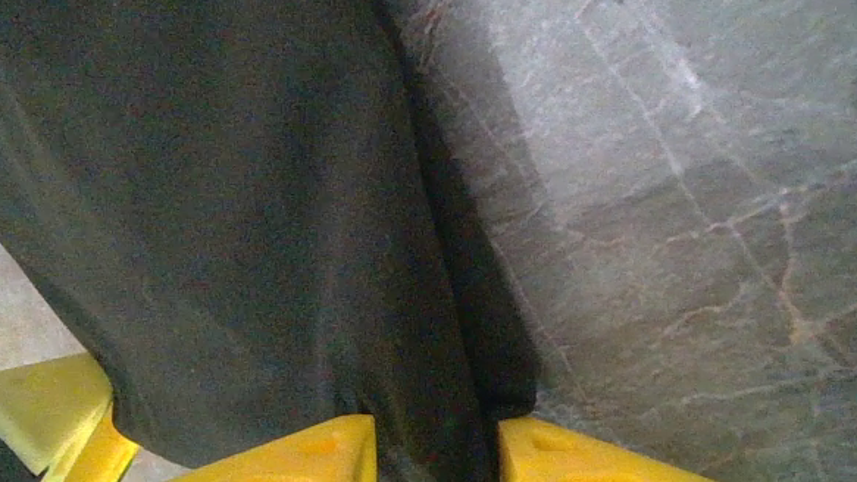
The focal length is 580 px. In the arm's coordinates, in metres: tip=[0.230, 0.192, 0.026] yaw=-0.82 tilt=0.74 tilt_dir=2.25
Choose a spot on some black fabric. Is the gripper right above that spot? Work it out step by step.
Black fabric: pixel (188, 144)
Spot straight below the gripper: (443, 433)
Gap right in the image: about -0.059 m
Gap up in the image: about 0.040 m
Image right, in the arm's axes = (cos(yaw), sin(yaw)) = (cos(-0.82), sin(-0.82)) = (0.682, -0.731)
Image up, in the arm's axes = (-sin(yaw), cos(yaw)) = (0.731, 0.682)
Move = gap right * image right + gap up * image up = -0.059 * (0.682, -0.731) + 0.040 * (0.731, 0.682) = (-0.011, 0.070) m
Goal = tip + move = (0.230, 0.192) + (-0.011, 0.070) = (0.219, 0.262) m
Length of the move = sqrt((-0.011)^2 + 0.070^2) = 0.071 m
Lined up (within 0.02 m)? 0.071 >= 0.02, so no
